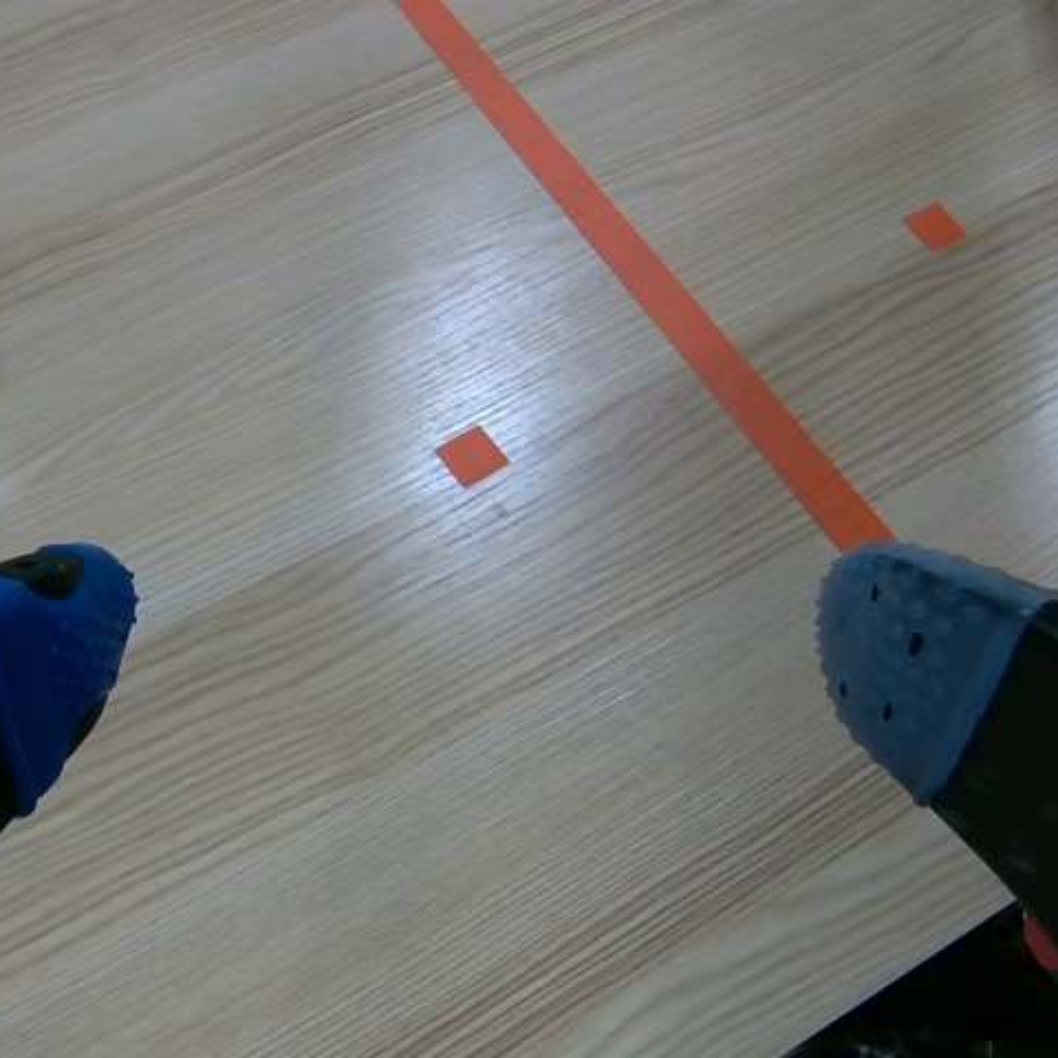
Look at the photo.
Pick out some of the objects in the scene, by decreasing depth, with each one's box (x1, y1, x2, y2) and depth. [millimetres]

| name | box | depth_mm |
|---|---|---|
| orange tape square | [904, 203, 968, 251] | 344 |
| orange tape square | [436, 425, 509, 487] | 320 |
| orange tape strip | [397, 0, 893, 549] | 305 |

